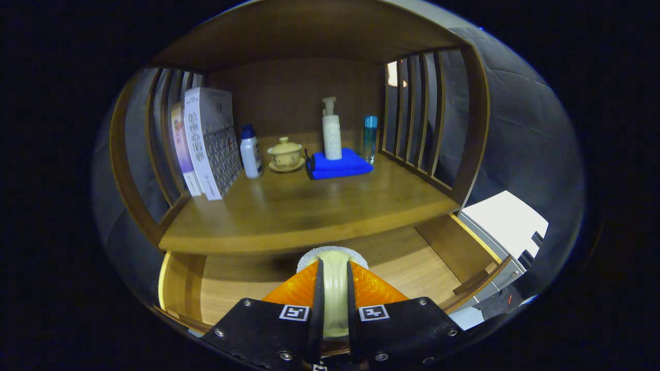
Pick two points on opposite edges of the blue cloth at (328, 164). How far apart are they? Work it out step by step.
Real size ≈ 13.6 cm
Opposite edges: (306, 168), (363, 159)
Size in the image = √((363 - 306)² + (168 - 159)²) = 58 px
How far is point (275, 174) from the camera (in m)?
0.37
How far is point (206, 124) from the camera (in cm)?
20.8
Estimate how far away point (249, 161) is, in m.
0.32
